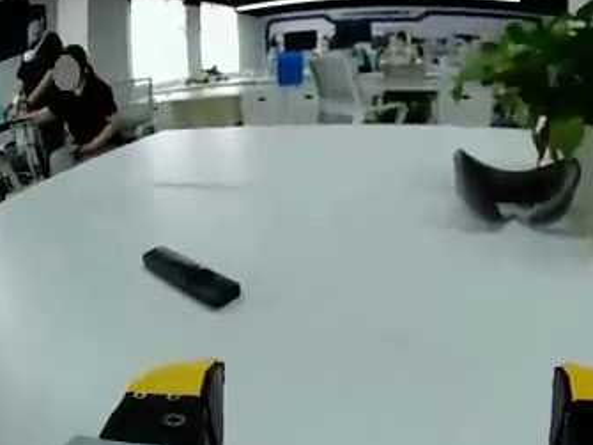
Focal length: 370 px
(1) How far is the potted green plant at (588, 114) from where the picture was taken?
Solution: 33.7 cm, roughly.
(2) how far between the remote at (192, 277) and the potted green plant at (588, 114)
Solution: 49.4 cm or so.
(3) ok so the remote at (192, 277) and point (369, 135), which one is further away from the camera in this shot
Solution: Point (369, 135) is more distant.
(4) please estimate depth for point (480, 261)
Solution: Around 36.6 cm.
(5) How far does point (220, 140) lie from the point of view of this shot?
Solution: Maybe 105.5 cm.
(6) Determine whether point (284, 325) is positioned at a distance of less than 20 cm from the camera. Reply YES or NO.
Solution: NO
